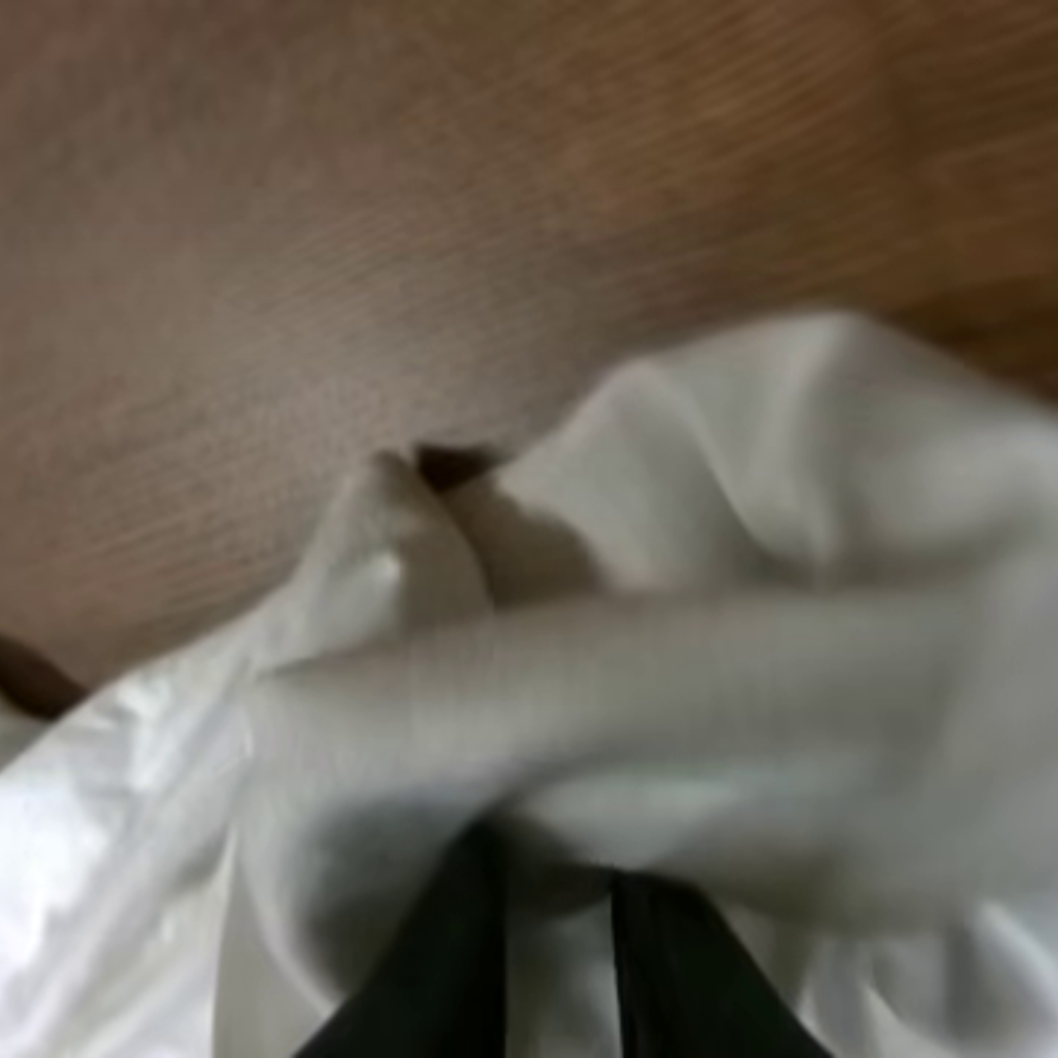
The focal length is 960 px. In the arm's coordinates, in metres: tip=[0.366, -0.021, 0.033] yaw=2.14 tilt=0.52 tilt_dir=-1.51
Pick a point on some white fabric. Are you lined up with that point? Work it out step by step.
White fabric: pixel (774, 648)
Where the gripper would land: (592, 859)
Error right in the image ~ 0.015 m
Error up in the image ~ 0.021 m
Image right, in the arm's axes = (cos(yaw), sin(yaw)) = (cos(2.14), sin(2.14)) = (-0.539, 0.842)
Image up, in the arm's axes = (-sin(yaw), cos(yaw)) = (-0.842, -0.539)
Move = error right * image right + error up * image up = 0.015 * (-0.539, 0.842) + 0.021 * (-0.842, -0.539) = (-0.026, 0.001) m
New position = tip + move = (0.366, -0.021) + (-0.026, 0.001) = (0.340, -0.020) m
Length of the move = sqrt((-0.026)**2 + 0.001**2) = 0.026 m
Lined up (within 0.02 m)? 0.026 >= 0.02, so no
